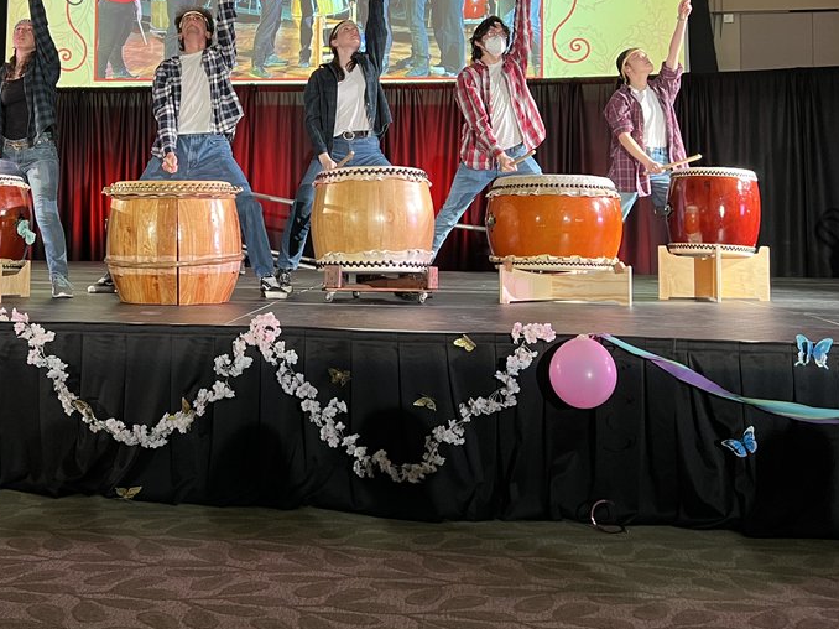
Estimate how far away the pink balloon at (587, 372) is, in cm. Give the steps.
Edges: (583, 335), (583, 409)
Actual size: about 21.0 cm
Size in the image = 409 - 335 = 74 px
Focal length: about 1100 px
Depth = focal length * actual size / size in the image = 1100 * 21.0 / 74 = 312.2 cm
